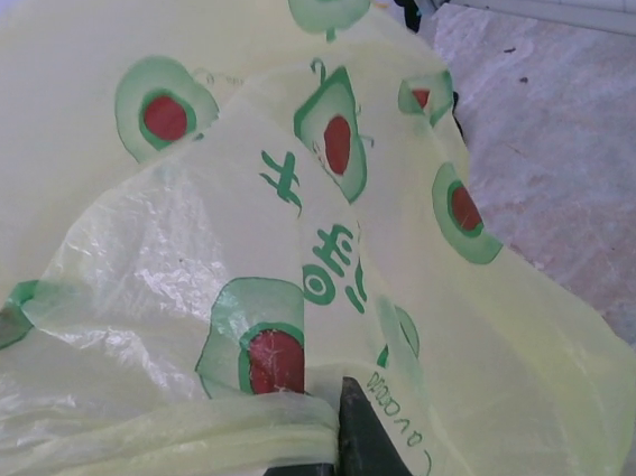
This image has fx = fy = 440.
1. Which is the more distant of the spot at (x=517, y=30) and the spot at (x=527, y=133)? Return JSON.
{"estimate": "spot at (x=517, y=30)"}
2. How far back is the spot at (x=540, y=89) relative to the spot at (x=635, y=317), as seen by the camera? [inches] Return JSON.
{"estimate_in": 5.3}
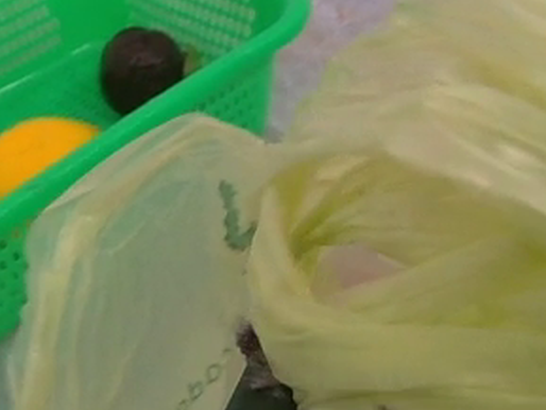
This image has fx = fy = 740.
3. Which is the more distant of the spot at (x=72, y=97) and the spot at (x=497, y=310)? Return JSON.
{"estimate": "spot at (x=72, y=97)"}
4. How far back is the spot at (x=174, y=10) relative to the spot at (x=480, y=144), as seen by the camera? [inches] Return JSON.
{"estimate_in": 16.8}
